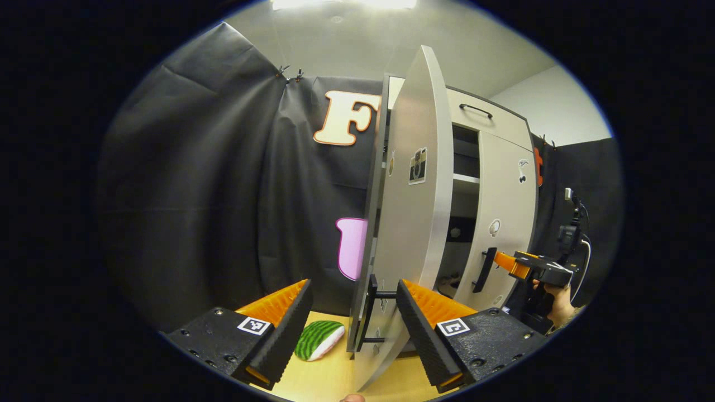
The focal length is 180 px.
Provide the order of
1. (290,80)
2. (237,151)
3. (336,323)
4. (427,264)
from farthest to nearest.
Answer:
(290,80) → (336,323) → (237,151) → (427,264)

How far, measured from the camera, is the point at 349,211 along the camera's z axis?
0.702m

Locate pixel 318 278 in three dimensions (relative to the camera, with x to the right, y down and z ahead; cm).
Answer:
(-16.7, 36.3, 69.9)

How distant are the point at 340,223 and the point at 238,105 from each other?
64.4 centimetres

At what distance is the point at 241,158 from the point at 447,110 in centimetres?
63.4

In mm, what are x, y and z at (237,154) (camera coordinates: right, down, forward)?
(-409, -194, 492)

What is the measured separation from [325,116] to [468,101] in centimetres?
58.7

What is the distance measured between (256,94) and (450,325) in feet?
2.759

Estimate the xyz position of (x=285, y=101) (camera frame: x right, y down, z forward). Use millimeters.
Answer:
(-347, -563, 684)

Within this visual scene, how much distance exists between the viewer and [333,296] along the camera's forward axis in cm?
69.6

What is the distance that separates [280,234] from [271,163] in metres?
0.329

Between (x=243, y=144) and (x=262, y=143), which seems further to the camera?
(x=262, y=143)

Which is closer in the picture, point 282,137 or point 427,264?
point 427,264

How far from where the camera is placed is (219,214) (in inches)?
17.36

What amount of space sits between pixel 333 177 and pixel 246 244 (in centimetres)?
46.7

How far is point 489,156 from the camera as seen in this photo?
0.371 meters

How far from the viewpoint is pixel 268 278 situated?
66.5cm

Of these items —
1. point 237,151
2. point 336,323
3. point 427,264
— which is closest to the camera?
point 427,264

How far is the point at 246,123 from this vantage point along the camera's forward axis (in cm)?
50.0

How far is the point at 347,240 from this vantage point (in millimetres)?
698

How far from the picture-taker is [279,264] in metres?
0.668

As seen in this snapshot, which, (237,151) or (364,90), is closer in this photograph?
(237,151)

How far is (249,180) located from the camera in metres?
0.585
